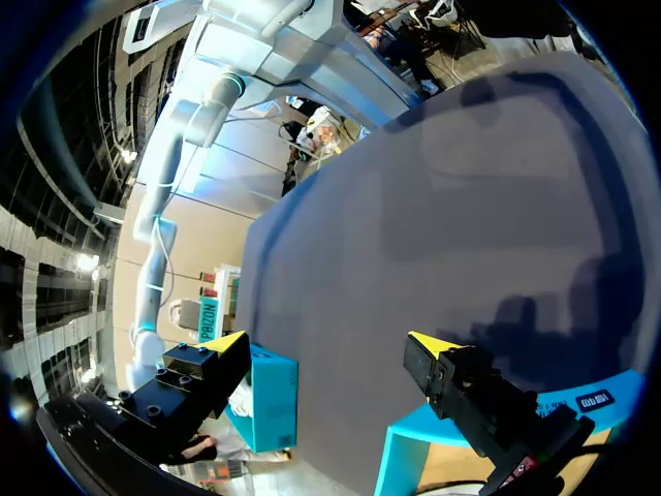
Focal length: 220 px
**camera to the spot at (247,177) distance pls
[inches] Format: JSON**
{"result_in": 95.9}

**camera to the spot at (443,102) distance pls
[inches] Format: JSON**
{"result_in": 14.8}

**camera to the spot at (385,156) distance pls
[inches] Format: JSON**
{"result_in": 19.6}

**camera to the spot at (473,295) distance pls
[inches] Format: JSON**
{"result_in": 10.9}

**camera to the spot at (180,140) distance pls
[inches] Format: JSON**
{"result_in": 18.5}

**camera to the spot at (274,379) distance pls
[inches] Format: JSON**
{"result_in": 19.9}

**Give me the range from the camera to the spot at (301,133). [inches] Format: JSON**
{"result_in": 99.9}

